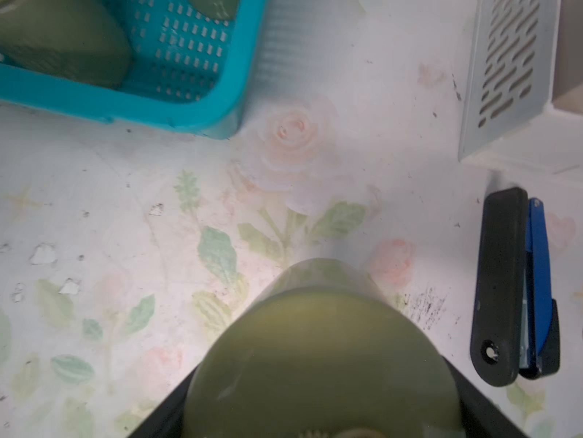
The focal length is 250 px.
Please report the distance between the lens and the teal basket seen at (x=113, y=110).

Looking through the camera, the teal basket seen at (x=113, y=110) is about 138mm away.

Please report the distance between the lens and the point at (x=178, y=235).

Looking through the camera, the point at (x=178, y=235) is about 234mm away.

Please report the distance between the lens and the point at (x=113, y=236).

Looking through the camera, the point at (x=113, y=236) is about 235mm away.

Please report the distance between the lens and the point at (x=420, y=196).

Looking through the camera, the point at (x=420, y=196) is about 234mm away.

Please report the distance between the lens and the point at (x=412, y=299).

Looking through the camera, the point at (x=412, y=299) is about 223mm away.

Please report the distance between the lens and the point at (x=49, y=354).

Looking through the camera, the point at (x=49, y=354) is about 226mm away.

